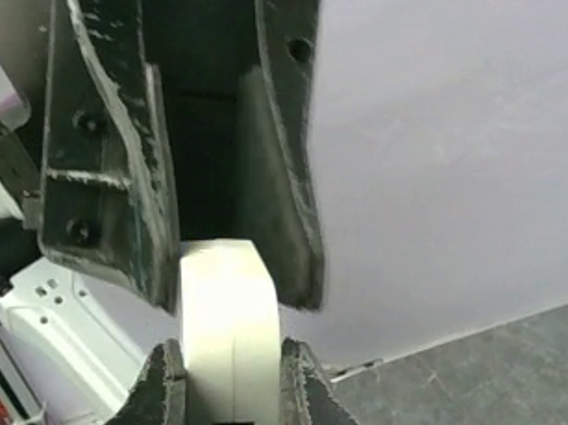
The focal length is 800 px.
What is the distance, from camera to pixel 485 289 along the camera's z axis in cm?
85.5

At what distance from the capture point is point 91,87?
0.219m

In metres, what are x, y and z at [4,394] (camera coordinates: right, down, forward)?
(-0.307, 0.200, 0.851)

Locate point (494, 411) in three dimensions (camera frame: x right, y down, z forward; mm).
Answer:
(183, 174, 693)

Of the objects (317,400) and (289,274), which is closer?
(317,400)

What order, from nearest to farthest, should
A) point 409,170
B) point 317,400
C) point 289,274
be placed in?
point 317,400, point 289,274, point 409,170

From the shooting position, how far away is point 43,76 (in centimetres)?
31.3

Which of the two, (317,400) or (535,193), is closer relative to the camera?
(317,400)

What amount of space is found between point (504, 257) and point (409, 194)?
5.04 inches

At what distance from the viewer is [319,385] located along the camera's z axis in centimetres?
11.8

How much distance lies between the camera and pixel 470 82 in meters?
0.764

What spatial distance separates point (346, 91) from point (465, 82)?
0.364 ft

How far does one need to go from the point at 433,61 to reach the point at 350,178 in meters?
0.134

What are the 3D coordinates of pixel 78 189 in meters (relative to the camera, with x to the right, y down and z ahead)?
(-0.057, -0.006, 0.222)

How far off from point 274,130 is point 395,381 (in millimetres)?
614

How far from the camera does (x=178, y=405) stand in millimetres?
108

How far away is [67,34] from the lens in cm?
22.0

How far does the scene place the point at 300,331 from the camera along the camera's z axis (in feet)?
2.826

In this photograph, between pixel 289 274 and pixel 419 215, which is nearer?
pixel 289 274

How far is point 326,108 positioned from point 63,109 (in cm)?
55.4

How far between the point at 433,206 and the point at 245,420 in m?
0.702

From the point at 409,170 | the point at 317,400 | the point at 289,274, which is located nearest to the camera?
the point at 317,400

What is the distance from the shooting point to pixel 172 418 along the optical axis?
0.335 ft
